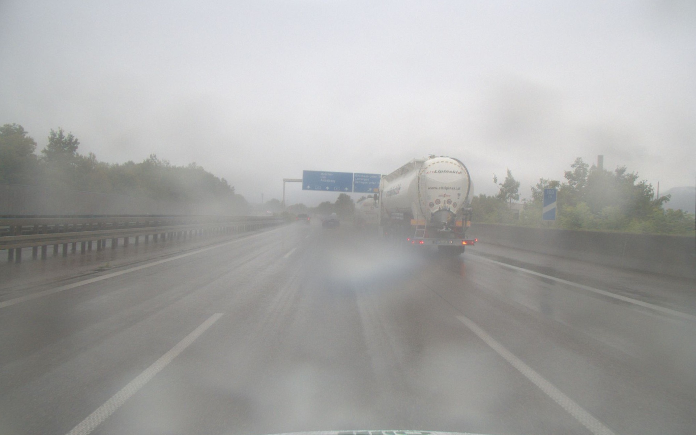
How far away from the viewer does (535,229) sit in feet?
94.5

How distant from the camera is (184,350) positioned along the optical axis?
6633 mm

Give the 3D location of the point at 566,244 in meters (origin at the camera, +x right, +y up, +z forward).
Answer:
(10.25, -1.41, 28.27)

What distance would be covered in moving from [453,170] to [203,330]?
48.3ft

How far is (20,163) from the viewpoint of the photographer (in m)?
11.6

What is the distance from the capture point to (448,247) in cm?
2115

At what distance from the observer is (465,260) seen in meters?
21.2

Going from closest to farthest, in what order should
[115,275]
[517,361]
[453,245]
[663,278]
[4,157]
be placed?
[517,361], [4,157], [115,275], [663,278], [453,245]

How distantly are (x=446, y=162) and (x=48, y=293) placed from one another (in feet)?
45.9

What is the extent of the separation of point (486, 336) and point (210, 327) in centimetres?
373

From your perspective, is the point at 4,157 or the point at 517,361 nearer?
the point at 517,361

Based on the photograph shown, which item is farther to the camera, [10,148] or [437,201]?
[437,201]

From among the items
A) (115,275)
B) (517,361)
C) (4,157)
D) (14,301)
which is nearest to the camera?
(517,361)

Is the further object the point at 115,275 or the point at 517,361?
the point at 115,275

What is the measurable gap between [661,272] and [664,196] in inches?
888

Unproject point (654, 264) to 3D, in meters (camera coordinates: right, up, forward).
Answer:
(9.14, -1.47, 17.78)

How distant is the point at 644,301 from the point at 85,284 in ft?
37.7

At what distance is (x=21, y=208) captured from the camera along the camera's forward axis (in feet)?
38.4

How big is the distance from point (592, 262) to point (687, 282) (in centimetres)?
1289

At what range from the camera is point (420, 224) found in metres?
21.5

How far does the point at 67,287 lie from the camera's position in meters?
11.9

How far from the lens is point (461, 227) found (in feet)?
70.6

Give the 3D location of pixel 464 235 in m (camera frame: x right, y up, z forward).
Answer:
(4.11, -0.77, 21.60)
